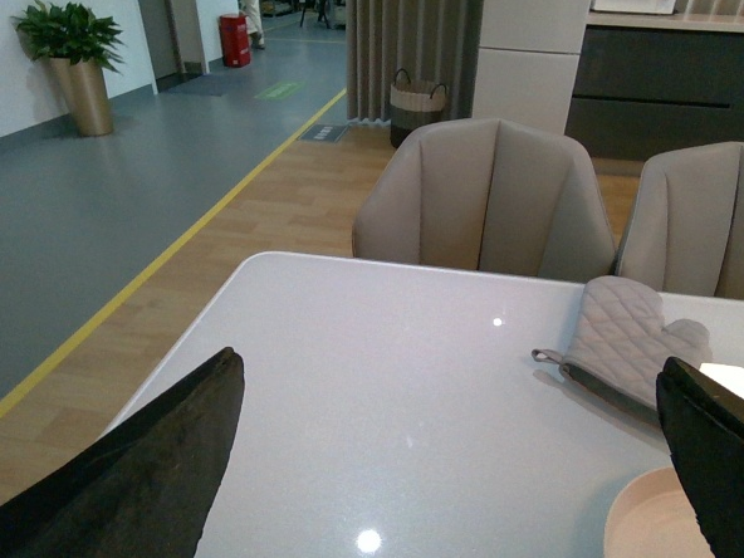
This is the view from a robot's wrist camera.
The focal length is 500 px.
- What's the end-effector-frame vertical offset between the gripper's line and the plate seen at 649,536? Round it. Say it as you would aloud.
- thirty-four centimetres down
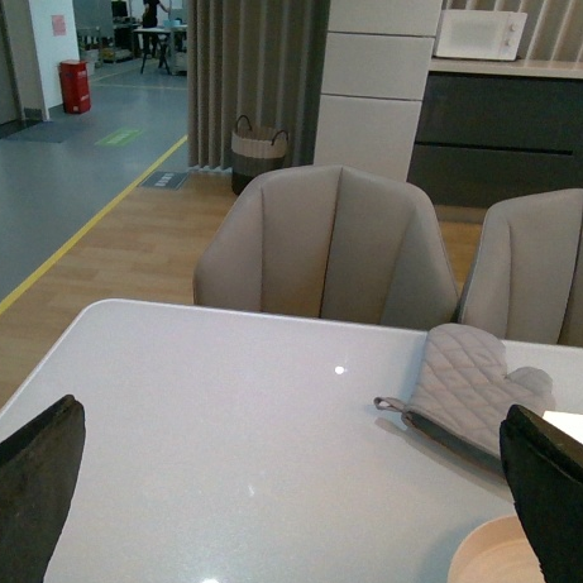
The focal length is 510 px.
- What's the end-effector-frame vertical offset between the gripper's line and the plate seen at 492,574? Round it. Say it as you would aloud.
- thirty-four centimetres down
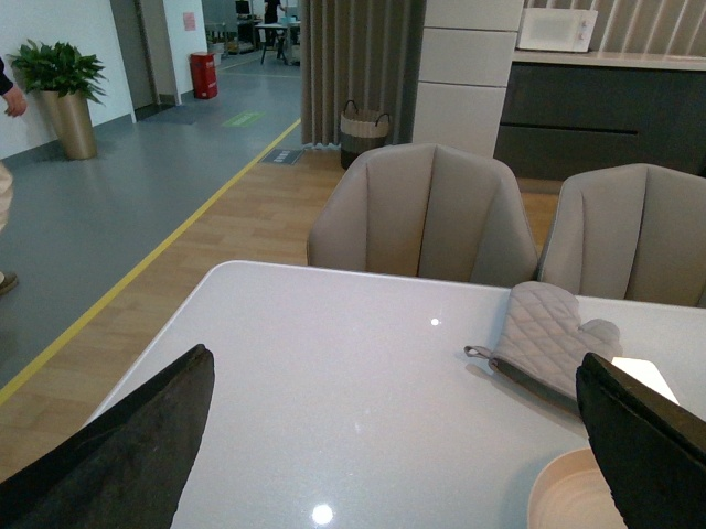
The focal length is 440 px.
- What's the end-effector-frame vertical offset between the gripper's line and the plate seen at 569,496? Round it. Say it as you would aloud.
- thirty-four centimetres down
